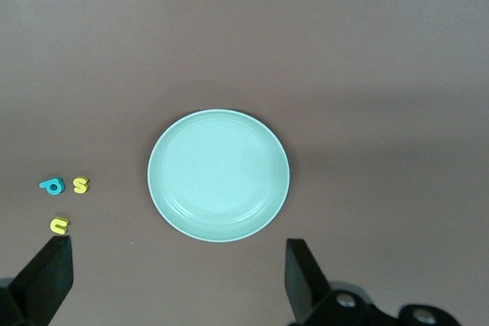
Query: By how much should the gripper move forward to bring its tips level with the green plate @ column 219, row 175?
Result: About 36.0 cm.
Query: to reach the green plate @ column 219, row 175 do the jaws go right? Return a boolean.
Result: True
